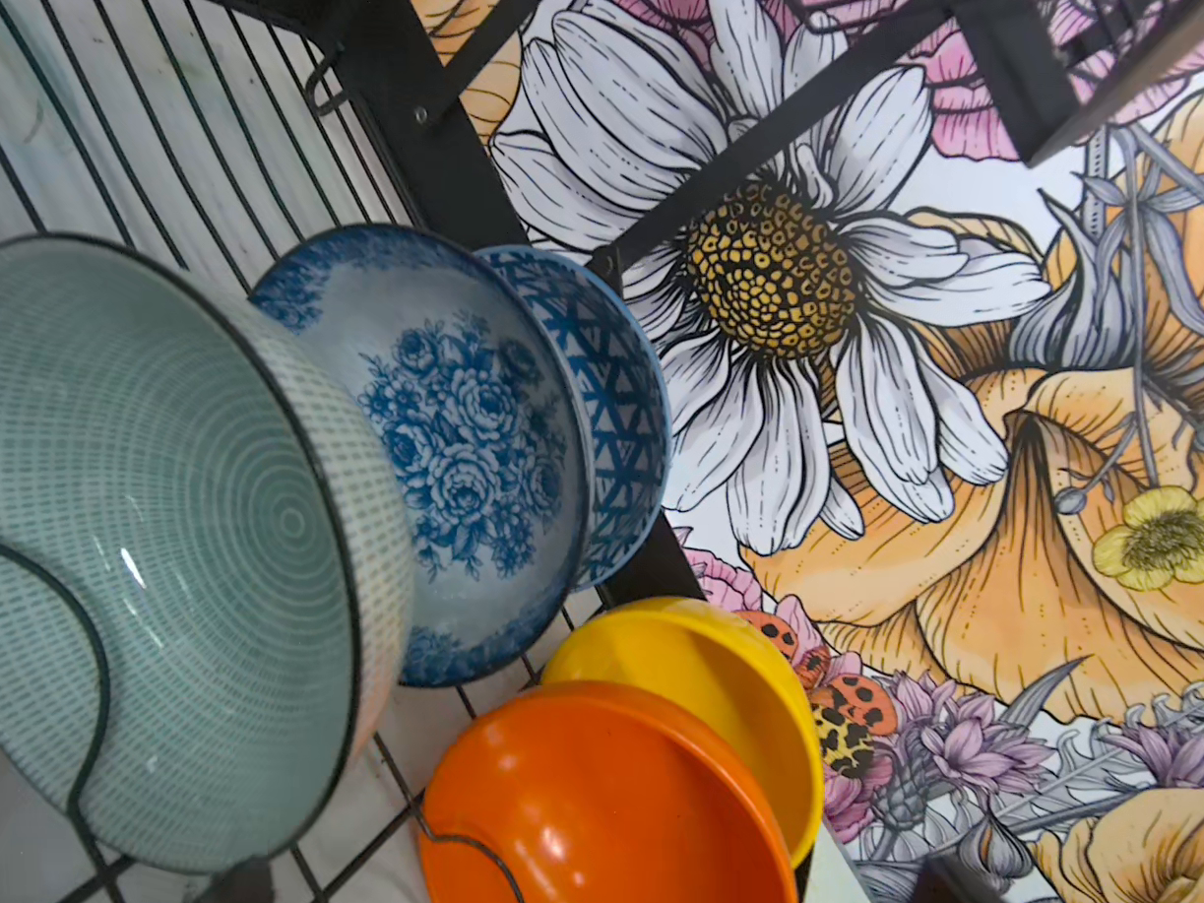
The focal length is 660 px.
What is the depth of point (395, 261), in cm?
17.8
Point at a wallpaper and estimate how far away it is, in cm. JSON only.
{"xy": [1116, 445], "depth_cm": 34.7}
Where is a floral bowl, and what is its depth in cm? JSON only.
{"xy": [408, 318], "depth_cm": 20.6}
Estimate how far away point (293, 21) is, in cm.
28.3
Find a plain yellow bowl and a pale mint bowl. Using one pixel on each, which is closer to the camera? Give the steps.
Plain yellow bowl: at (683, 650), depth: about 23.9 cm
Pale mint bowl: at (125, 428), depth: about 14.9 cm
Comparison: 14.9 < 23.9
Closer to the camera: pale mint bowl
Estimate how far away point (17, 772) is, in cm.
15.1
